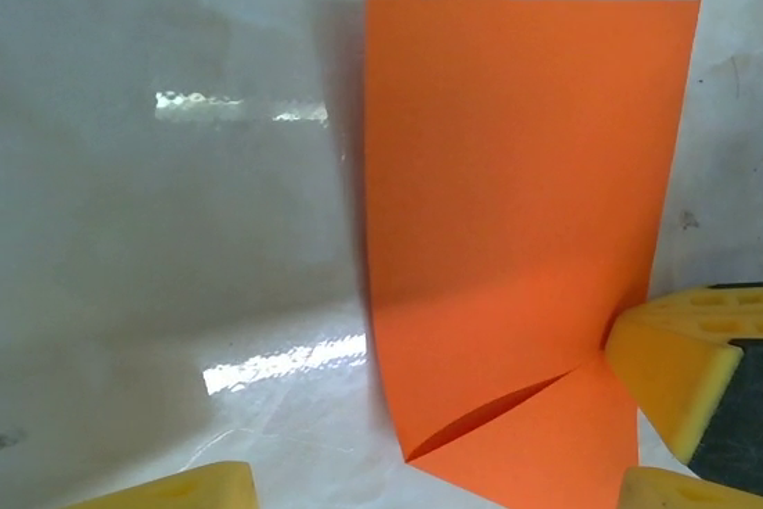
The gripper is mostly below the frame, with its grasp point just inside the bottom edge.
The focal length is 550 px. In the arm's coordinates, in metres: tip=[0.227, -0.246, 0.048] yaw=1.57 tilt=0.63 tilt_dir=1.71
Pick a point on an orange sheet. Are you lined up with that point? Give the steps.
Orange sheet: pixel (524, 114)
Going straight down, the gripper lands at: (343, 398)
Offset right in the picture ≈ 0.045 m
Offset up in the picture ≈ 0.059 m
Picture right, in the arm's axes = (cos(yaw), sin(yaw)) = (cos(1.57), sin(1.57)) = (0.001, 1.000)
Picture up, in the arm's axes = (-sin(yaw), cos(yaw)) = (-1.000, 0.001)
Move = offset right * picture right + offset up * picture up = 0.045 * (0.001, 1.000) + 0.059 * (-1.000, 0.001) = (-0.059, 0.045) m
Target = tip + move = (0.227, -0.246) + (-0.059, 0.045) = (0.168, -0.201) m
Distance to move = sqrt((-0.059)^2 + 0.045^2) = 0.074 m
Lined up (within 0.02 m)? 0.074 >= 0.02, so no
